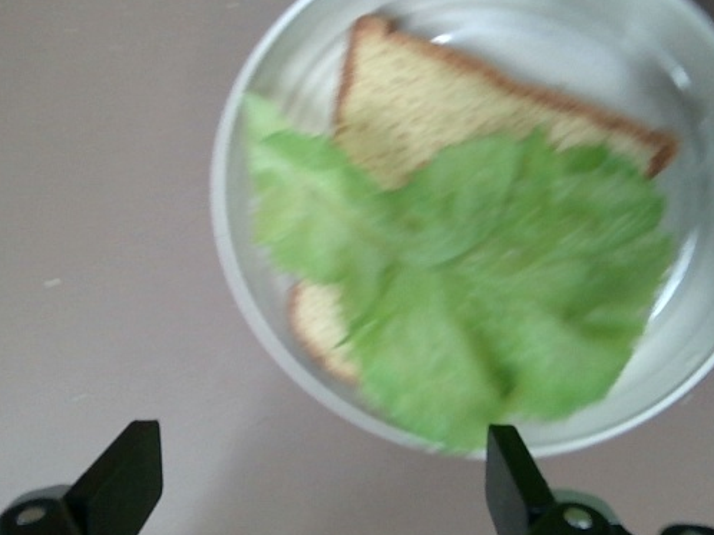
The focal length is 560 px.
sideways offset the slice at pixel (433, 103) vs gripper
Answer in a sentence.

To be in line with the slice at pixel (433, 103), the fingertips should slide 0.04 metres to the right.

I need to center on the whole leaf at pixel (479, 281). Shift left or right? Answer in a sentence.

The side of the gripper that the whole leaf at pixel (479, 281) is on is the right.

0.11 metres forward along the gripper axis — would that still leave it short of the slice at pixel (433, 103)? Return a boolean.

false

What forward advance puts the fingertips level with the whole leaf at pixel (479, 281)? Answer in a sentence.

Along where the gripper points, the separation between its tips and the whole leaf at pixel (479, 281) is 0.04 metres.

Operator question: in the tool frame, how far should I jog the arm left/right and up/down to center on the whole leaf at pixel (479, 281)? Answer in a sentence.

To center the whole leaf at pixel (479, 281) on the tool axis, the gripper moves 0.05 metres to the right and 0.04 metres up.

